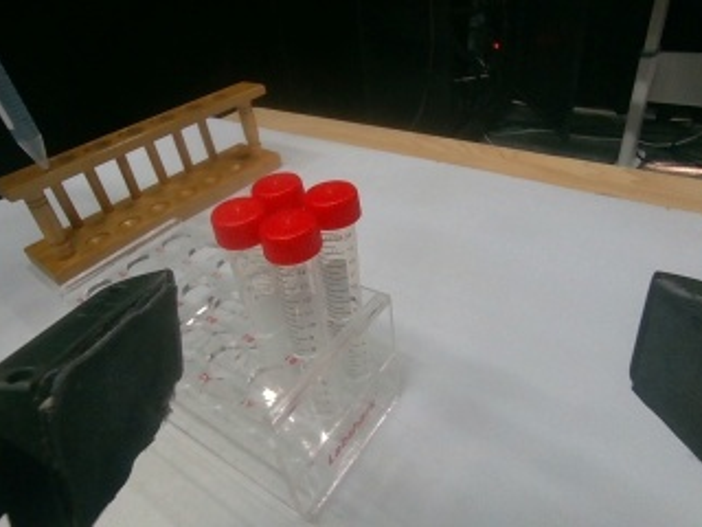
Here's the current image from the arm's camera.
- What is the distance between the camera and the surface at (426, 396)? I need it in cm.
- I'd say 25.2 cm.
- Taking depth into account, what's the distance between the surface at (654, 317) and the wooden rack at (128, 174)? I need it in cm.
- 44.9 cm
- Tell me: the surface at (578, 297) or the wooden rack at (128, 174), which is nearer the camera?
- the surface at (578, 297)
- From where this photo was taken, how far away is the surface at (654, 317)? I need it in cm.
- Roughly 8.0 cm from the viewpoint.
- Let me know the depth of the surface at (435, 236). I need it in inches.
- About 14.5 in.
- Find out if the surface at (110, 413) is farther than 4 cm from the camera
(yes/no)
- Yes.
